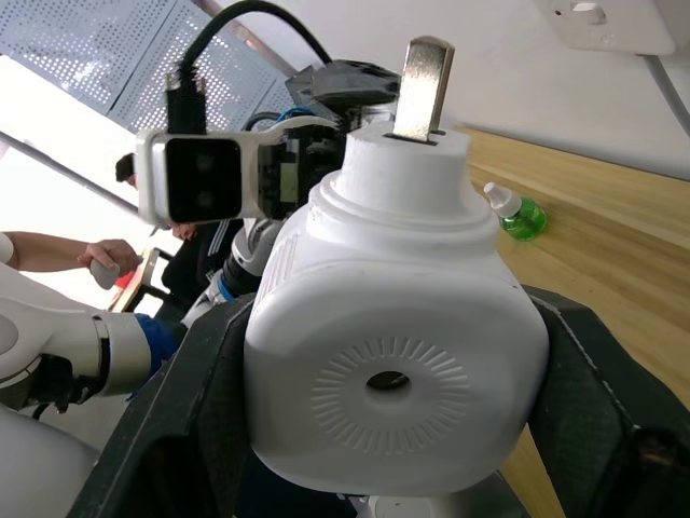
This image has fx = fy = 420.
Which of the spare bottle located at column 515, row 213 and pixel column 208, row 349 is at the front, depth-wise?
The closer one is pixel column 208, row 349.
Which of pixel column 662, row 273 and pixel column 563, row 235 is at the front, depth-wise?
The closer one is pixel column 662, row 273.
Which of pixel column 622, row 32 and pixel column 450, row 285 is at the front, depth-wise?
The closer one is pixel column 450, row 285.
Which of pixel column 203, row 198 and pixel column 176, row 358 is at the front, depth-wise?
The closer one is pixel column 176, row 358.
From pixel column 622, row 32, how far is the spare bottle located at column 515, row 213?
Just about 22.4 centimeters.
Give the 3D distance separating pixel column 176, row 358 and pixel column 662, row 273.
Around 43.7 centimeters.
